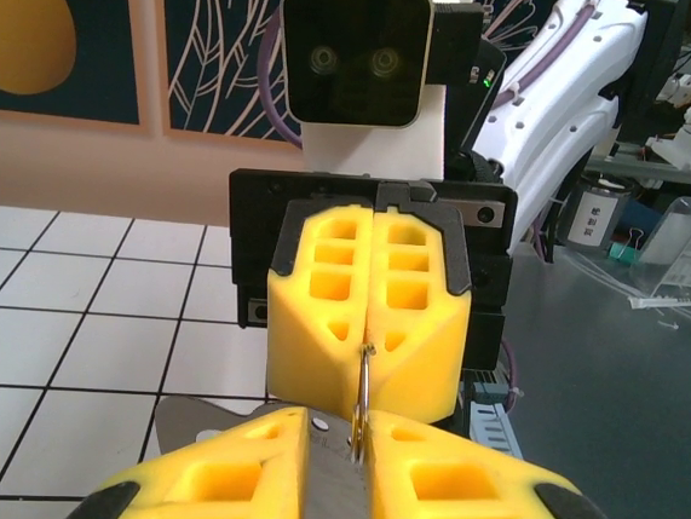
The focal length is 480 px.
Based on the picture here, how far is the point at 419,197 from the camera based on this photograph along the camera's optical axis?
15.1 cm

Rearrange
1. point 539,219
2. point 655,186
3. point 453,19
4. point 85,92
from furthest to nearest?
point 655,186 → point 539,219 → point 85,92 → point 453,19

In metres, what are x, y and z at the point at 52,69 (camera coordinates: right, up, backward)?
(-0.379, 0.246, -0.600)

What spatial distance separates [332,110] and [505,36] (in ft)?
1.814

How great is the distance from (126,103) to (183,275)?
0.839 ft

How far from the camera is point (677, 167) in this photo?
1.057 meters

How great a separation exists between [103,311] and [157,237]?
0.491 feet

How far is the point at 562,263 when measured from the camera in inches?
29.21

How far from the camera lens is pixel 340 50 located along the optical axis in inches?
5.46

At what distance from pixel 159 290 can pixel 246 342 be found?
0.130 meters

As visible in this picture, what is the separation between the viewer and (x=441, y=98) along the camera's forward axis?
0.163 meters

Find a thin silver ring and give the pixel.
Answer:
(363, 391)

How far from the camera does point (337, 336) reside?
0.109 metres

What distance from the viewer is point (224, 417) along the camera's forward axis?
1.412 feet

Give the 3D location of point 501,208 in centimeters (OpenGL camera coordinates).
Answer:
(5.5, 1.8, -17.2)

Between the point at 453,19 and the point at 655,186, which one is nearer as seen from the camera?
the point at 453,19

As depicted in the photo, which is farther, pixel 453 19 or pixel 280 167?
pixel 280 167

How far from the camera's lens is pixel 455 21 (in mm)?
139
